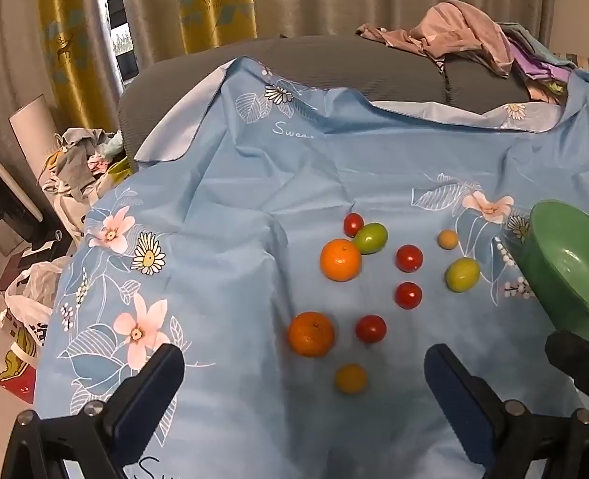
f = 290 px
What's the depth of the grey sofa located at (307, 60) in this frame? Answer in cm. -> 52.4
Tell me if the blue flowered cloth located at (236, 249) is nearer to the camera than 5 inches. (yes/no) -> No
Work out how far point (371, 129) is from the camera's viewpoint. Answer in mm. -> 574
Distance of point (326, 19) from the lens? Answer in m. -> 0.796
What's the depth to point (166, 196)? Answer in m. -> 0.430
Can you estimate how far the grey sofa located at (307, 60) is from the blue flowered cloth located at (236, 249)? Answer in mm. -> 449
